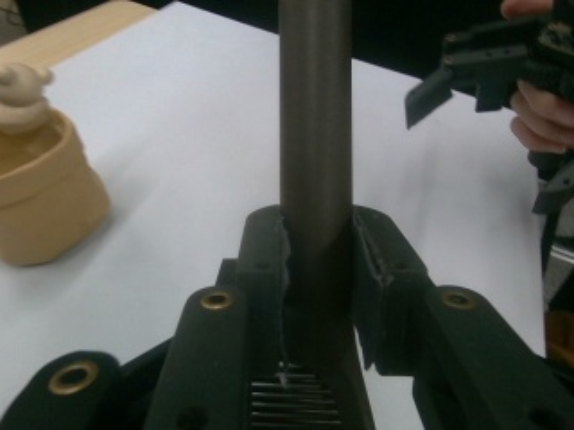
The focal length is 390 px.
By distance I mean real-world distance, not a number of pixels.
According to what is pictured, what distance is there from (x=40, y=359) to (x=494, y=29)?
34.0cm

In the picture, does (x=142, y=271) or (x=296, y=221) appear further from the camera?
(x=142, y=271)

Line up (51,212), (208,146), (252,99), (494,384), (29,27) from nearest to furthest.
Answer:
(494,384) < (51,212) < (208,146) < (252,99) < (29,27)

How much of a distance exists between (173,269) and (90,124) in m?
0.177

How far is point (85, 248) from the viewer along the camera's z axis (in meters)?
0.260

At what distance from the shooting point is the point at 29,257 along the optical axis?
0.233m

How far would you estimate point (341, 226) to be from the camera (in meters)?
0.083

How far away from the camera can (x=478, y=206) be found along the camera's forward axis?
35.2 cm

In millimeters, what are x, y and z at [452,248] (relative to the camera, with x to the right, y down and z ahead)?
(133, 27, 314)

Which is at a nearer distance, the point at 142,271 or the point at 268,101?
the point at 142,271

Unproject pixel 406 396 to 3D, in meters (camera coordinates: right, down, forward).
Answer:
(0.070, 0.107, 0.228)

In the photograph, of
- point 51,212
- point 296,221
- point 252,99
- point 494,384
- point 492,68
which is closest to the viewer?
point 494,384

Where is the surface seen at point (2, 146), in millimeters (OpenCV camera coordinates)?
(-178, -43, 236)

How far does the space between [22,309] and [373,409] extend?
21.4 centimetres

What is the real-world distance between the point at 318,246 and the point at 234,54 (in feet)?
1.450

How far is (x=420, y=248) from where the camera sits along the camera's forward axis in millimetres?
308

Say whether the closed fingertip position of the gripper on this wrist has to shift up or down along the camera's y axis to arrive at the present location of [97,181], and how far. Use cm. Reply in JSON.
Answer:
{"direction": "up", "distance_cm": 2.9}

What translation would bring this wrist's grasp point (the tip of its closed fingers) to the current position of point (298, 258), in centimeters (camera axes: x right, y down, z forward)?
(-0.5, 0.3, -2.9)

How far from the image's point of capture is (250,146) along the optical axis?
1.178 ft

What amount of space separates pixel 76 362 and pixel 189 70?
1.375ft

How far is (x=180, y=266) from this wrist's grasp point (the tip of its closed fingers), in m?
0.172

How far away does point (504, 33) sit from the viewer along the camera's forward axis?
25.2cm

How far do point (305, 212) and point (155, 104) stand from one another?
34.4 centimetres

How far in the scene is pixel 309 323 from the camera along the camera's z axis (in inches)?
3.31

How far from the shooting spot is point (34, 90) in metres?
0.220

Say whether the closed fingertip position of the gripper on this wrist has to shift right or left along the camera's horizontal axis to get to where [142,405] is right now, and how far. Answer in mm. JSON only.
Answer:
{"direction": "left", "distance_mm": 32}

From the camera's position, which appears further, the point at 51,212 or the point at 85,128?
the point at 85,128
